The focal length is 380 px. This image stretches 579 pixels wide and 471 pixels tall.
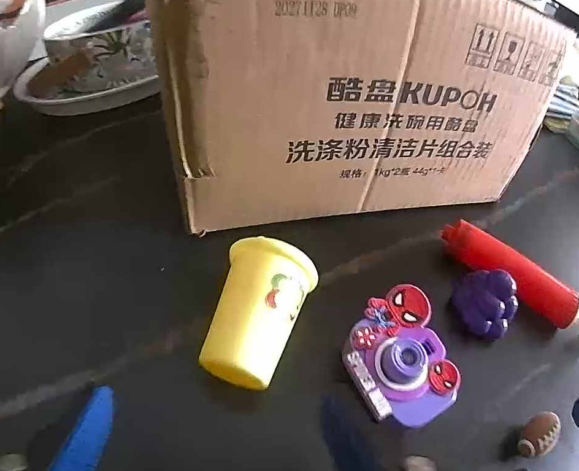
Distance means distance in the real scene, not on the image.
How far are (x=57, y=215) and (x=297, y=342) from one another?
0.173m

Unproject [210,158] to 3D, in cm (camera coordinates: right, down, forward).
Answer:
(-3.5, -3.6, 17.0)

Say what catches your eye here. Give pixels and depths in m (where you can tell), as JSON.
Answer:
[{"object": "patterned dish", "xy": [91, 61], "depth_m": 0.283}, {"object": "small football", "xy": [540, 433]}, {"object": "red pump", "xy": [520, 282]}, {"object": "yellow cup", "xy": [257, 312], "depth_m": 0.145}, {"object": "open cardboard box", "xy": [336, 104], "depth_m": 0.165}]

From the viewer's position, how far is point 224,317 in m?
0.146

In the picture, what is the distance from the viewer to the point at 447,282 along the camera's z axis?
8.27 inches

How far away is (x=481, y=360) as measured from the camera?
178 millimetres

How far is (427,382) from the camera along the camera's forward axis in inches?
5.81

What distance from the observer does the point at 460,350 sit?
0.181 meters

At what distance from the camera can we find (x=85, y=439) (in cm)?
7.8

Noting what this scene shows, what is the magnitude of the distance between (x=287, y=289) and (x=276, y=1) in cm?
11.4

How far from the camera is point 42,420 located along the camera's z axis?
0.426 ft

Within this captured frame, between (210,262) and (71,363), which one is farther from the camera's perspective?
(210,262)

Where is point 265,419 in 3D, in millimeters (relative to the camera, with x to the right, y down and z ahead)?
(-8, 78, 148)

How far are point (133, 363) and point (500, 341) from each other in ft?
0.650

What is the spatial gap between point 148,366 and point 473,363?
0.544ft

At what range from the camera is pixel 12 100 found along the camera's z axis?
0.336 m

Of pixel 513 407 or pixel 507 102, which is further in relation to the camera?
pixel 507 102

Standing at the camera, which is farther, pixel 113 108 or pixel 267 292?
pixel 113 108
